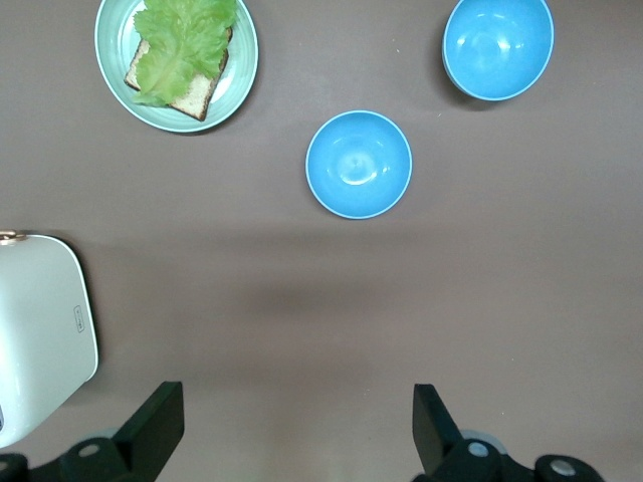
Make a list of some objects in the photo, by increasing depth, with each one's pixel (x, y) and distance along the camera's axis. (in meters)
- white toaster: [48, 346]; 0.471 m
- green lettuce leaf: [186, 38]; 0.473 m
- light green plate: [117, 40]; 0.484 m
- bread slice: [195, 103]; 0.502 m
- blue bowl: [492, 49]; 0.510 m
- blue bowl: [359, 163]; 0.530 m

